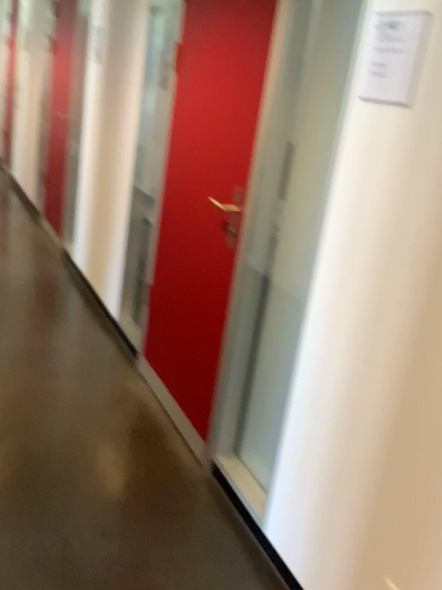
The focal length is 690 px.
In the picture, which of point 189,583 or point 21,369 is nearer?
point 189,583

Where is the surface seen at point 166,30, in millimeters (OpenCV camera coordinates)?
(-284, -1385, 3635)

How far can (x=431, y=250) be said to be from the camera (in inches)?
64.8

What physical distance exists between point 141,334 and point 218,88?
4.14ft

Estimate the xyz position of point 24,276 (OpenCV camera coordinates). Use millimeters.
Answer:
(-1373, -132, 4814)

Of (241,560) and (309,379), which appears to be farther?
(241,560)

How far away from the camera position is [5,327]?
3.94 m

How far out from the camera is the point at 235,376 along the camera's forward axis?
2.69 m

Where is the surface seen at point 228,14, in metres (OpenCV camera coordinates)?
(0.03, -1.03, 2.55)

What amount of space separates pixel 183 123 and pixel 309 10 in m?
0.76

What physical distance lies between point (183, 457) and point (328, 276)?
1.22m

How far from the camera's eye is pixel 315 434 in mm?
1993

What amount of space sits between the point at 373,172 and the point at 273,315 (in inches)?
35.1

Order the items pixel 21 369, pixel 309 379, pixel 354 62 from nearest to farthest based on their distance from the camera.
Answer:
1. pixel 354 62
2. pixel 309 379
3. pixel 21 369

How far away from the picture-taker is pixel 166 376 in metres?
3.10

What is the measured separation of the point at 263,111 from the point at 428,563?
1545 mm

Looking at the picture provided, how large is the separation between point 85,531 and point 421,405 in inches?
49.9

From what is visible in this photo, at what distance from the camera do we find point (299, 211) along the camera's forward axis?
237 cm

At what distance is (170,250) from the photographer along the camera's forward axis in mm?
2906

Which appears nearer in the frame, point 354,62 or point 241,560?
point 354,62

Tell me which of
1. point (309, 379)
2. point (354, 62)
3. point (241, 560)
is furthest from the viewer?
point (241, 560)

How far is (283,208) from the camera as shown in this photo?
2.49m

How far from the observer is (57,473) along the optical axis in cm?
261
